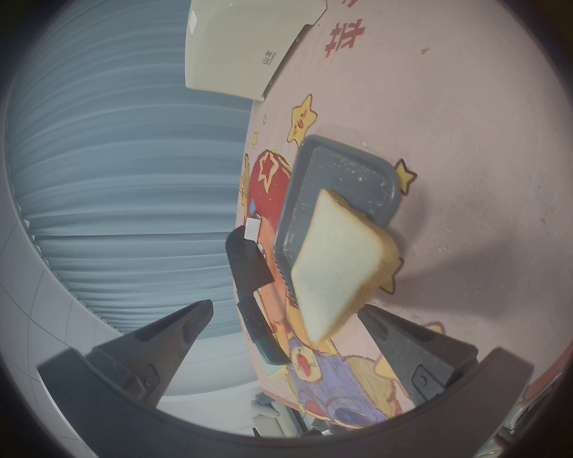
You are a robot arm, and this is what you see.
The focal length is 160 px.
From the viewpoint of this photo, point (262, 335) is 171mm away.
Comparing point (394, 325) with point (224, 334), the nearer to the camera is point (394, 325).
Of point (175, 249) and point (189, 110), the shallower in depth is point (189, 110).
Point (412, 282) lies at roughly 69mm from the camera.
